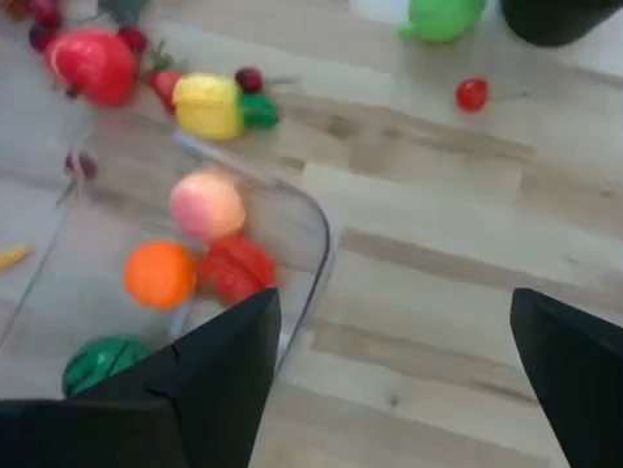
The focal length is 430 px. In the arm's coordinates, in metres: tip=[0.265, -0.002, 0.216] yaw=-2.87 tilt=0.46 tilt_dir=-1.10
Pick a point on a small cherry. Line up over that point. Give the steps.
Small cherry: pixel (473, 92)
Going straight down, the gripper lands at: (408, 282)
Gap right in the picture: about 0.050 m
Gap up in the picture: about 0.147 m
Picture right, in the arm's axes = (cos(yaw), sin(yaw)) = (cos(-2.87), sin(-2.87)) = (-0.963, -0.268)
Picture up, in the arm's axes = (-sin(yaw), cos(yaw)) = (0.268, -0.963)
Move = gap right * picture right + gap up * picture up = 0.050 * (-0.963, -0.268) + 0.147 * (0.268, -0.963) = (-0.009, -0.155) m
New position = tip + move = (0.265, -0.002) + (-0.009, -0.155) = (0.256, -0.157) m
Length of the move = sqrt((-0.009)^2 + (-0.155)^2) = 0.155 m
Lined up before the move (within 0.02 m)? 0.155 >= 0.02, so no
